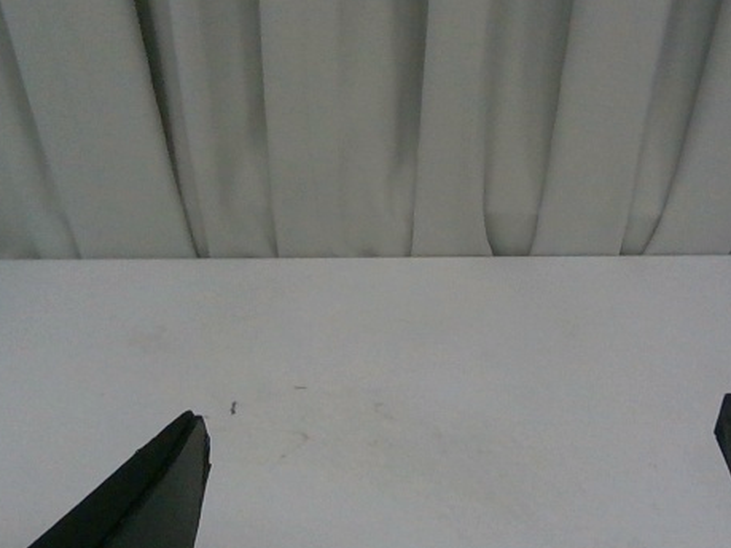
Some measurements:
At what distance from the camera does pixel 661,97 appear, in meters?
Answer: 0.569 meters
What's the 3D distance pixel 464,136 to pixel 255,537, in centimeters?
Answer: 37.7 centimeters
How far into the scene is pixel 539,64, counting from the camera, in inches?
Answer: 21.9 inches
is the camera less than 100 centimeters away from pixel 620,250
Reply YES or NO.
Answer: YES
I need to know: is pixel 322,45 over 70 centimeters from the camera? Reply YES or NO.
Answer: NO
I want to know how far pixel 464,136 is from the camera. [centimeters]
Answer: 57.5 centimeters
